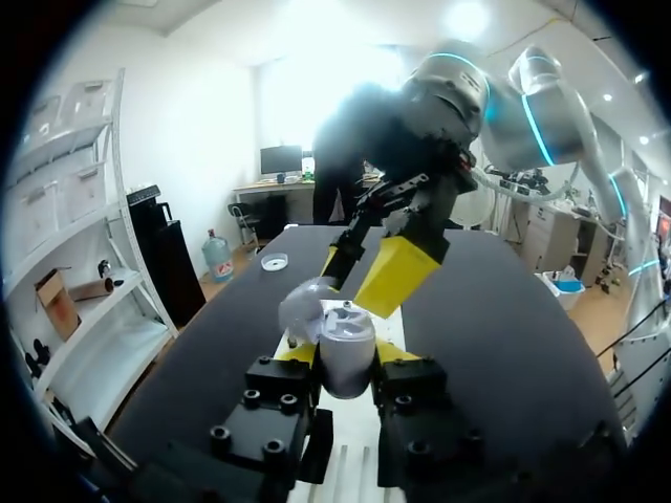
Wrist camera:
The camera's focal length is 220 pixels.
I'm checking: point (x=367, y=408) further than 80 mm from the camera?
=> Yes
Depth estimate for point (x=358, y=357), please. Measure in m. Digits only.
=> 0.094
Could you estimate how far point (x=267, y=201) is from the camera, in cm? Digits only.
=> 238.7
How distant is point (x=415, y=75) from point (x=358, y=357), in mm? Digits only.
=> 236
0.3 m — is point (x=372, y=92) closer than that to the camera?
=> Yes
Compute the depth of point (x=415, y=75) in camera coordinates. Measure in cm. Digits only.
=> 15.1
